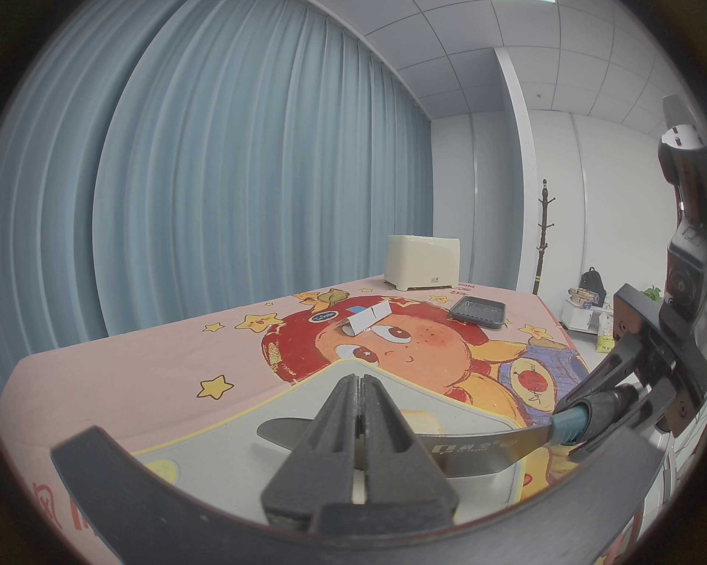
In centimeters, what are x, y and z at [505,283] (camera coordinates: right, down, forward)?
(200.4, 4.0, 212.5)

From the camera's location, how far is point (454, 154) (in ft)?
7.459

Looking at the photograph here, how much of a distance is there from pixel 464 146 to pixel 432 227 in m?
1.311

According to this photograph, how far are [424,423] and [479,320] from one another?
0.833 feet

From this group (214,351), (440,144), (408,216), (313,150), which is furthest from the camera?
(440,144)

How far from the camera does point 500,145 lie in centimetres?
182.8

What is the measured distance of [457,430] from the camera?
11.3cm

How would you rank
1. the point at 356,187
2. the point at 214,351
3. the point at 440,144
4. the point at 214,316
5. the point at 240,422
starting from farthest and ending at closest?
the point at 440,144 → the point at 356,187 → the point at 214,316 → the point at 214,351 → the point at 240,422

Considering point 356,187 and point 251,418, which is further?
point 356,187

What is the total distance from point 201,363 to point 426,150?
3117 mm

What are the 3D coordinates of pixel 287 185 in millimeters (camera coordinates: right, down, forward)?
(-342, -493, 901)

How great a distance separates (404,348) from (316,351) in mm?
116

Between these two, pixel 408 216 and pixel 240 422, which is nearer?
pixel 240 422

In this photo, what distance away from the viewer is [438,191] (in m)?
2.536

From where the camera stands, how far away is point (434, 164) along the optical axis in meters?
2.482

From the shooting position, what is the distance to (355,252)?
1407 mm

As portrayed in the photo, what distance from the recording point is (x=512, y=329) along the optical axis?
28.0 centimetres

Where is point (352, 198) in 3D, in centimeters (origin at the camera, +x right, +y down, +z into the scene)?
(-0.1, -58.0, 129.5)

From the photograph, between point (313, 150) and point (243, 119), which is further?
point (313, 150)

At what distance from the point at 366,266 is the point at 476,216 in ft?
6.234

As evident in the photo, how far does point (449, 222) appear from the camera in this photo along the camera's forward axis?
2533 mm

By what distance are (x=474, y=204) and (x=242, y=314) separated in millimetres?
2907

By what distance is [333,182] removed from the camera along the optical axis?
1.143m
